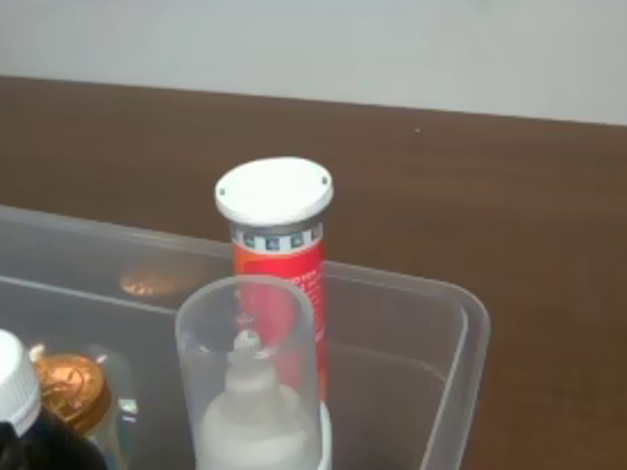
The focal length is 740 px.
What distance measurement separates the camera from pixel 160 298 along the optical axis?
0.294 m

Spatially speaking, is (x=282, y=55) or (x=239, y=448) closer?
(x=239, y=448)

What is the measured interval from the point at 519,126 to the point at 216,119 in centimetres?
25.2

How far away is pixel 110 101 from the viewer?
671 millimetres

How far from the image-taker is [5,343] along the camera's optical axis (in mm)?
212

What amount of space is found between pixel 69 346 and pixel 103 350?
18mm

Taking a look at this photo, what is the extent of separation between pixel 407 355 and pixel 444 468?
0.074 meters

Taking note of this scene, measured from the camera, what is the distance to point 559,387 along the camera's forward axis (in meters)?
0.342

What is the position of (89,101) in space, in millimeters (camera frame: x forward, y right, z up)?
(673, -198, 120)

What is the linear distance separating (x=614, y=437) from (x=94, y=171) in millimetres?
400

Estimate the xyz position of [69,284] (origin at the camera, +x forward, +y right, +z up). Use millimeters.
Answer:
(308, -97, -20)

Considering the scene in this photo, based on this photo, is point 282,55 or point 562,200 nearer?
point 562,200

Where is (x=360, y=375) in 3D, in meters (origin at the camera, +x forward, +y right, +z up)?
(0.276, 0.018, -0.052)

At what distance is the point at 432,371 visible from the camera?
0.256m

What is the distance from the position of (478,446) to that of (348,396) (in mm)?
72

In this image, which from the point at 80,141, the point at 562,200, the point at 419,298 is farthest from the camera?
the point at 80,141

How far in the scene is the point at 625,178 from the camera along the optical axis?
50.7cm

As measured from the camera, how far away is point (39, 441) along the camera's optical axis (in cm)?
21.9

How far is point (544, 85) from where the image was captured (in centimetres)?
58.1

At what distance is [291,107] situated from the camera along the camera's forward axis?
0.638 m

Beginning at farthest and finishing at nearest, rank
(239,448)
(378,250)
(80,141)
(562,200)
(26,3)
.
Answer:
(26,3), (80,141), (562,200), (378,250), (239,448)

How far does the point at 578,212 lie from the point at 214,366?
36.7 cm

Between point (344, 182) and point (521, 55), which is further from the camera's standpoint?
point (521, 55)
